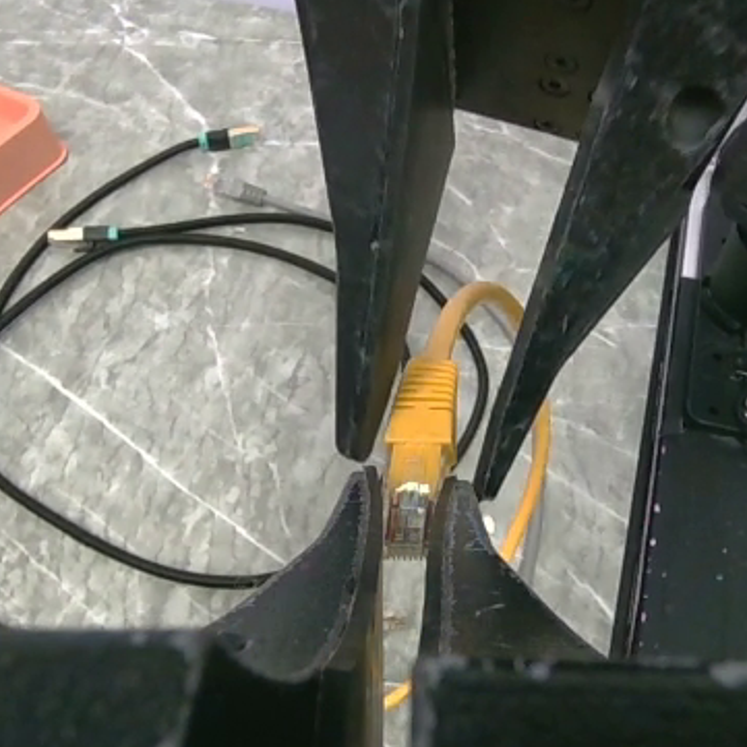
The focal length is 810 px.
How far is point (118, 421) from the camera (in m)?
0.447
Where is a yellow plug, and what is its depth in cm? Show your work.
Position in the image: (423, 419)
Opposite edges: (387, 455), (455, 457)
Span in the image = √((455 - 387)² + (457 - 455)²) = 68 px
True span ≈ 1.3 cm
Distance from the camera = focal length · true span / span in the image = 810 · 1.3 / 68 = 15.5 cm
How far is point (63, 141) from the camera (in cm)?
57.7
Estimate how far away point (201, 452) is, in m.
0.439
